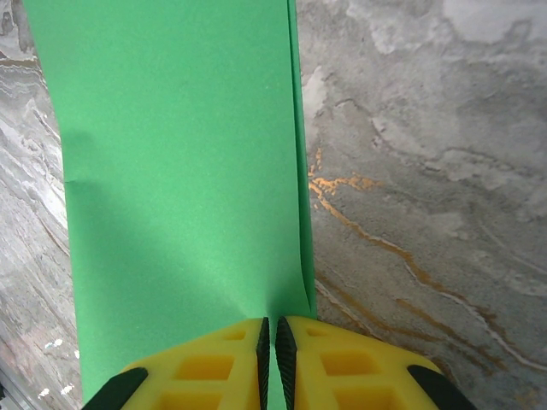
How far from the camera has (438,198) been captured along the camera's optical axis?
61 millimetres

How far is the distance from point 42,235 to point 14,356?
0.580 feet

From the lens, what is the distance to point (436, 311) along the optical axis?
68 millimetres

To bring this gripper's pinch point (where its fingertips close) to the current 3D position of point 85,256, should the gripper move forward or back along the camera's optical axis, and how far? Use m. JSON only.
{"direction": "forward", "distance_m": 0.042}

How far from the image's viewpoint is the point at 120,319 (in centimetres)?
13.4

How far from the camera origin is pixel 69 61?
10.6 centimetres

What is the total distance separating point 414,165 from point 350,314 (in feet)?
0.127

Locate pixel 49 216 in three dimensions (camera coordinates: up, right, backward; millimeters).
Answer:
(-5, -105, -154)

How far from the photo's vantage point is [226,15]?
7.1cm

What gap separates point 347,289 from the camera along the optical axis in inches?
3.07

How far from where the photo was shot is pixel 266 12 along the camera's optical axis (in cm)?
6.8

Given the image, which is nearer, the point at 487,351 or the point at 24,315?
the point at 487,351

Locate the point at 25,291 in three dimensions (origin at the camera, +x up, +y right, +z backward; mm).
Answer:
(-54, -155, -205)

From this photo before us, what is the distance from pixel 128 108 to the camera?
96 millimetres

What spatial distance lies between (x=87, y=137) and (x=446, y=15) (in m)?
0.108

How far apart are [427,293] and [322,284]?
0.078ft

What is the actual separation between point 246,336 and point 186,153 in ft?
0.161

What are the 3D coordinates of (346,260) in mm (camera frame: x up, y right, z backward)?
(-12, 16, -76)

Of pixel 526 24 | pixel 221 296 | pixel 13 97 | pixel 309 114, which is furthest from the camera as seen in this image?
pixel 13 97

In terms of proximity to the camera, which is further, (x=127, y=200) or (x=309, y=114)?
(x=127, y=200)

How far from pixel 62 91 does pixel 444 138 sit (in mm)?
120

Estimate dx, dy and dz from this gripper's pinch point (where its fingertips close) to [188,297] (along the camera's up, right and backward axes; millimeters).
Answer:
(6, -29, -14)

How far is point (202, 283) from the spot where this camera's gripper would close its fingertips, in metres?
0.027

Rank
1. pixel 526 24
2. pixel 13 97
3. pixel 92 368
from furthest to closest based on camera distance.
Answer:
pixel 92 368, pixel 13 97, pixel 526 24

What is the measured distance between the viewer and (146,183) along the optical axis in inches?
4.01

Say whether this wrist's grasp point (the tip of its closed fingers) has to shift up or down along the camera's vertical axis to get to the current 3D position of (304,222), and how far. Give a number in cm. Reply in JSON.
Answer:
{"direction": "up", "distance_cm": 3.1}

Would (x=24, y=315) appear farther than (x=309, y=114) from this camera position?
Yes
